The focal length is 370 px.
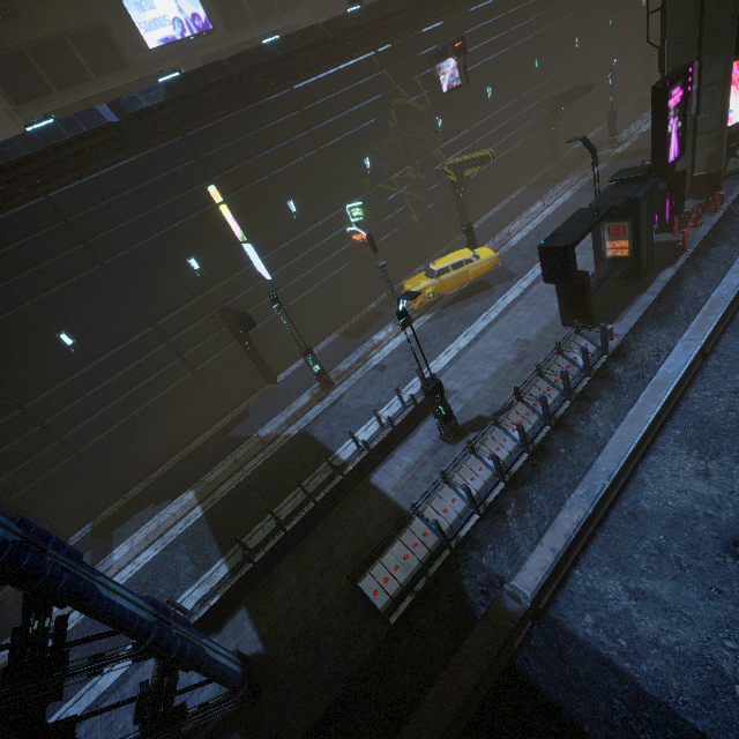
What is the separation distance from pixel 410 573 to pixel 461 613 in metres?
1.56

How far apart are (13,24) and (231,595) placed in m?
34.6

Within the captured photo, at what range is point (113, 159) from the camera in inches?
612

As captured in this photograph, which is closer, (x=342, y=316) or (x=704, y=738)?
(x=704, y=738)

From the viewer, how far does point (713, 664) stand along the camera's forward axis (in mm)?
7020

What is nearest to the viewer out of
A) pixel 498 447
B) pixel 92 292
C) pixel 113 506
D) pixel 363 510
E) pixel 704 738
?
pixel 704 738

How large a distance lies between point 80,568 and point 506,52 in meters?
35.5

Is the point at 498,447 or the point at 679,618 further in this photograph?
the point at 498,447

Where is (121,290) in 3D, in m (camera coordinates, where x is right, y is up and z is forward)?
(-10.93, 3.49, 16.31)

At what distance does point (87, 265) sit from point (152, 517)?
10.9m

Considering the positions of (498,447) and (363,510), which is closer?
(498,447)

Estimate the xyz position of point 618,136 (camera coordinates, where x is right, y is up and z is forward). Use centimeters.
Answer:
(2032, 1900, 3017)

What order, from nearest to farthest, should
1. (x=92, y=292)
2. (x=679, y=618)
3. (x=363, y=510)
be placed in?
(x=679, y=618) < (x=363, y=510) < (x=92, y=292)

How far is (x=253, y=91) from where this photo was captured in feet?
58.5

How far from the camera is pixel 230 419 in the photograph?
19.7 m

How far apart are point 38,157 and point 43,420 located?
10506mm

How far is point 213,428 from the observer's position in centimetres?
1972

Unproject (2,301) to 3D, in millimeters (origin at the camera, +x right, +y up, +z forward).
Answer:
(-13945, 2569, 14055)

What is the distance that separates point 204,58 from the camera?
93.0ft

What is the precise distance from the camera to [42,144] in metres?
14.2

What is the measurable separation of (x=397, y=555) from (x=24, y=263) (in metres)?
17.2

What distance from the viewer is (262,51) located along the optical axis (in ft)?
59.1

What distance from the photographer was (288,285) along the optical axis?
67.5ft
